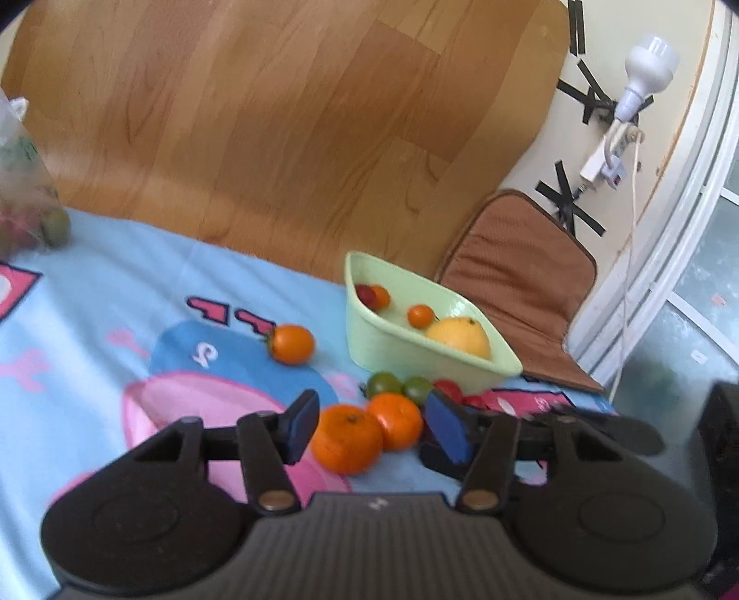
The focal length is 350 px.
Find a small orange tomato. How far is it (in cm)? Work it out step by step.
Position in the image: (290, 343)
Opposite edges: (265, 345), (315, 345)
Size in pixels = 315 − 265 = 50 px
True size ≈ 3.7 cm
Depth = focal length × true size / size in pixels = 350 × 3.7 / 50 = 25.9 cm
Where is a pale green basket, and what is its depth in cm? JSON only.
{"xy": [415, 351], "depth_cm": 26.5}
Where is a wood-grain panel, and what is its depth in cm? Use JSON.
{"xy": [277, 116], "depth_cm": 33.7}
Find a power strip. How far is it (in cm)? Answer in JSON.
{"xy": [605, 159], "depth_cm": 41.0}
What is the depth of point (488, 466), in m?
0.074
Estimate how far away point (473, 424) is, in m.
0.102
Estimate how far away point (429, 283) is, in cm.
42.5
